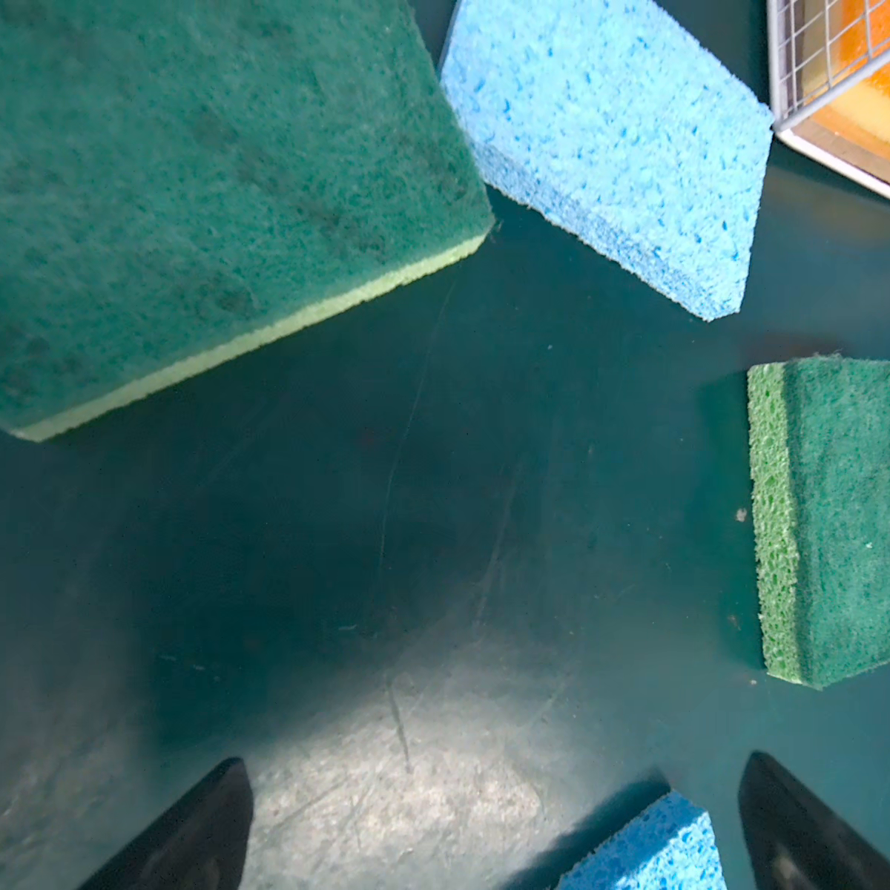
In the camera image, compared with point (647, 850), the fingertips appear higher.
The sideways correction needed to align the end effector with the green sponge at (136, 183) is 69mm left.
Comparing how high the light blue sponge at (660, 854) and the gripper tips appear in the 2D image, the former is lower.
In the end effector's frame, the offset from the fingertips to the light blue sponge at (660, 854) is 50mm right, 80mm down and 25mm forward.
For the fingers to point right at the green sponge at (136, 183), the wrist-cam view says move up.
